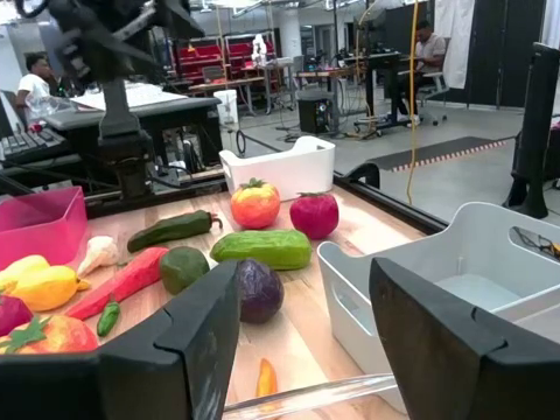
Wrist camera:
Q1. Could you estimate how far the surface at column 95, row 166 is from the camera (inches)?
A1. 38.6 inches

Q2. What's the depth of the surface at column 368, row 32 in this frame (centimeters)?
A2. 418.9 centimeters

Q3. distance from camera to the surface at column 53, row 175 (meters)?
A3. 0.916 meters

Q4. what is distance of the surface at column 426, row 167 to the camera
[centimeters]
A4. 360.7 centimeters

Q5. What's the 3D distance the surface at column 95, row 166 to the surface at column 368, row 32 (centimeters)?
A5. 397.7 centimeters

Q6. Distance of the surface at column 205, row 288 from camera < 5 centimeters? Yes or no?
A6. no

